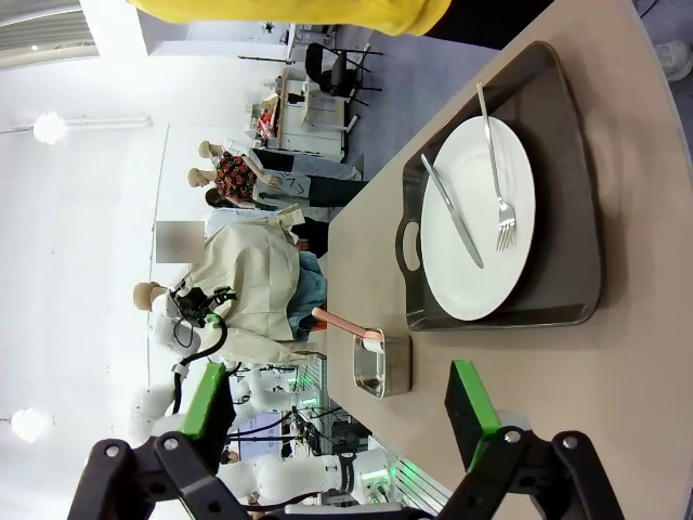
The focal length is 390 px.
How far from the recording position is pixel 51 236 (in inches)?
154.29

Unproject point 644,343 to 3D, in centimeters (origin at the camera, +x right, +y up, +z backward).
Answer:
(24.2, -6.3, -25.1)

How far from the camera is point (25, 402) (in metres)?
3.481

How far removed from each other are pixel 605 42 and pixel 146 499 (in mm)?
456

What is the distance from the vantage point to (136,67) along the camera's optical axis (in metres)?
3.713

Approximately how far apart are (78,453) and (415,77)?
5373 mm

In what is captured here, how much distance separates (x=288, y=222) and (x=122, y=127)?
3.993 m

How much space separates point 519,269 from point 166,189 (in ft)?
15.994

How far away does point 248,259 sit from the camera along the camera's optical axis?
1745mm

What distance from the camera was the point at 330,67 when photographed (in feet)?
12.720

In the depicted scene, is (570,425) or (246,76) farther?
(246,76)

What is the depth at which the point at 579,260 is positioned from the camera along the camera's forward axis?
324 millimetres

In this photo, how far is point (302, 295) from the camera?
1807 mm

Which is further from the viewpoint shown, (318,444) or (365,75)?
(365,75)

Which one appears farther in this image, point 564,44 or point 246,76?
point 246,76

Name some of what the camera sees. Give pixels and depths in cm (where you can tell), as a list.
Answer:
- tray [563,217]: 34.6 cm
- pan [382,362]

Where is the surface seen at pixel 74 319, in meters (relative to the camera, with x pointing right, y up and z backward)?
(-3.295, -0.628, -3.893)

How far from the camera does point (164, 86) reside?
407.4 cm
